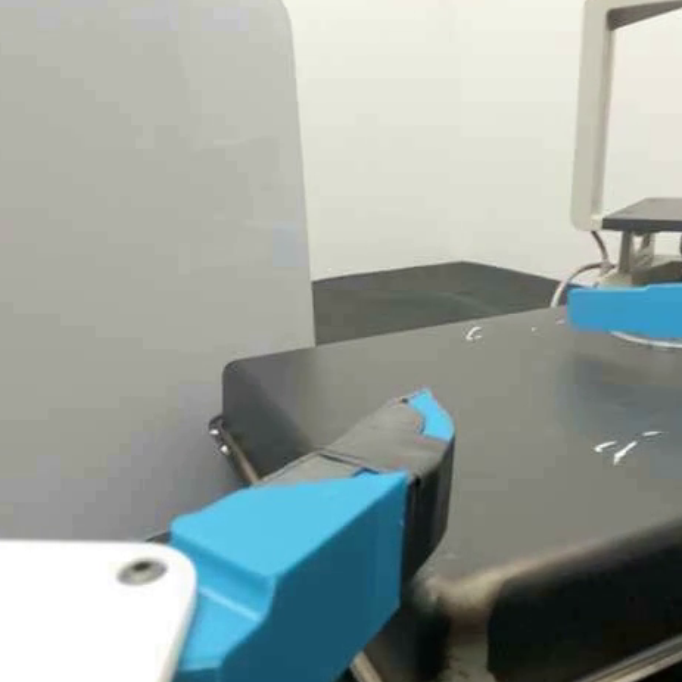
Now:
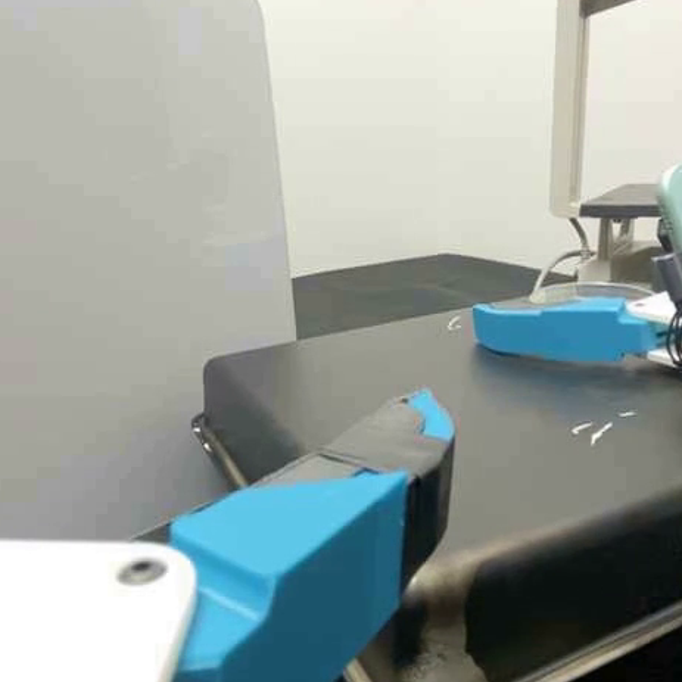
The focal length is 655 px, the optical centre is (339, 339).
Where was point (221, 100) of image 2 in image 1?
[249, 105]
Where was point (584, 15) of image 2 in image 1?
[610, 28]
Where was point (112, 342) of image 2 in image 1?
[133, 342]
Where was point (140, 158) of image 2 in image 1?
[167, 160]
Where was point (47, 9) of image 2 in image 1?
[82, 11]
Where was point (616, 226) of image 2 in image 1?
[637, 239]
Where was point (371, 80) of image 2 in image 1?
[394, 86]
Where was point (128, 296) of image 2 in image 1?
[151, 297]
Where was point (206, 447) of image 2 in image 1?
[224, 449]
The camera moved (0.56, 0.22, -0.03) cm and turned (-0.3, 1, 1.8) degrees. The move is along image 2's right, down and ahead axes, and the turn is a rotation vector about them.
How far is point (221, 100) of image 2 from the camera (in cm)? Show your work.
In image 1: (249, 105)
Lens distortion: small
Without the rotation = (249, 105) rotated by (0.3, -1, -1.8) degrees = (230, 104)
Parallax in x = 230 − 221 = 9 px, too small to triangulate
Depth ≈ 44.0 cm
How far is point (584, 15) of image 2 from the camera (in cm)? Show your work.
In image 1: (610, 28)
Lens distortion: small
Without the rotation = (610, 28) rotated by (0.3, -1, -1.8) degrees = (587, 18)
Parallax in x = 587 − 584 = 3 px, too small to triangulate
Depth ≈ 66.0 cm
